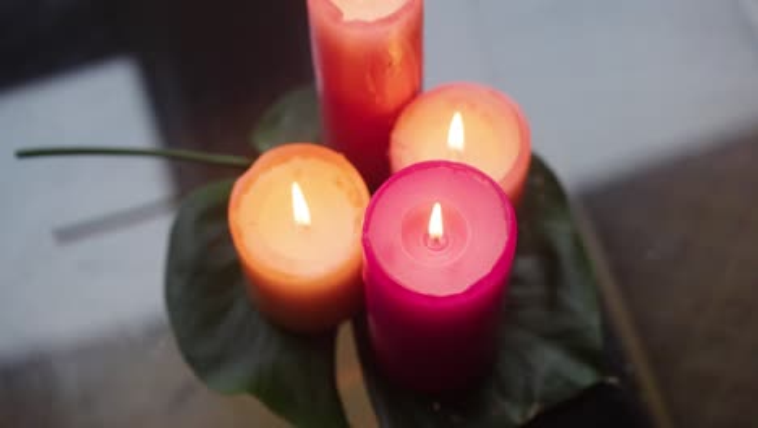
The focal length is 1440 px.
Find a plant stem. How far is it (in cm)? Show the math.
Location: (141, 153)
Edge pixels: (17, 151), (251, 159)
Size in the image = sqrt((251 - 17)^2 + (159 - 151)^2) = 234 px
Real size ≈ 12.6 cm
Distance from the camera = focal length * real size / size in the image = 1440 * 12.6 / 234 = 77.5 cm
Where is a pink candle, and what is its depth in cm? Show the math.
Location: (436, 273)
Edge pixels: (428, 391), (444, 161)
Size in the image = sqrt((444 - 428)^2 + (391 - 161)^2) = 231 px
Real size ≈ 10.7 cm
Distance from the camera = focal length * real size / size in the image = 1440 * 10.7 / 231 = 66.7 cm
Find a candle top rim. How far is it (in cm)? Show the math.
Location: (483, 276)
Edge pixels: (363, 235), (515, 240)
Size in the image = sqrt((515 - 363)^2 + (240 - 235)^2) = 152 px
Real size ≈ 6.9 cm
Distance from the camera = focal length * real size / size in the image = 1440 * 6.9 / 152 = 65.4 cm
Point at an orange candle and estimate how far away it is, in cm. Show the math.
Location: (300, 235)
Edge pixels: (292, 145), (310, 331)
Size in the image = sqrt((310 - 292)^2 + (331 - 145)^2) = 187 px
Real size ≈ 9.2 cm
Distance from the camera = focal length * real size / size in the image = 1440 * 9.2 / 187 = 70.8 cm
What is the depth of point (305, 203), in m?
0.70
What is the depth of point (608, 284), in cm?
83.4
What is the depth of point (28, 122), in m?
0.89
